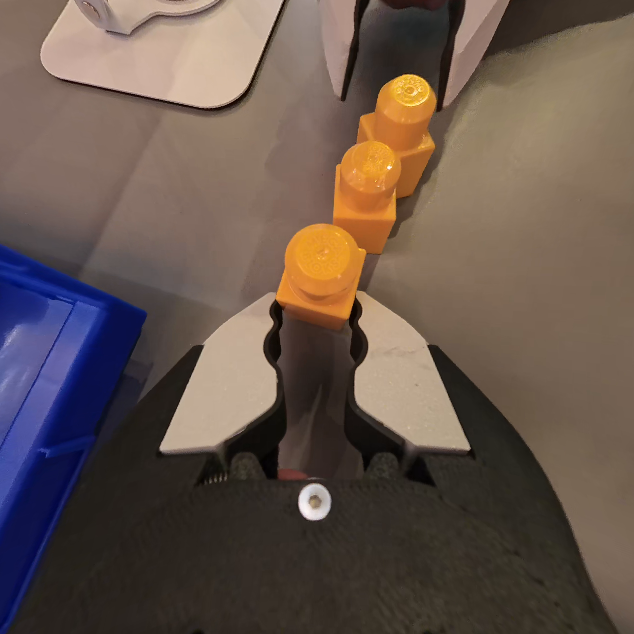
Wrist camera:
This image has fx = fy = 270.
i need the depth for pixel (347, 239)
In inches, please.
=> Pixel (347, 239) sits about 3.6 inches away.
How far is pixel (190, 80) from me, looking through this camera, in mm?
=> Approximately 196 millimeters.
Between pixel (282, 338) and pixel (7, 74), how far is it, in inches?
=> The distance is about 11.9 inches.
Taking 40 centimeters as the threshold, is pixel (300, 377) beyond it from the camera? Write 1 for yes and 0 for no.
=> 0
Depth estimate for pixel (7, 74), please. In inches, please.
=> 8.1 inches or so.
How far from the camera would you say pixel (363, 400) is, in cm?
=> Approximately 7.3 centimeters.
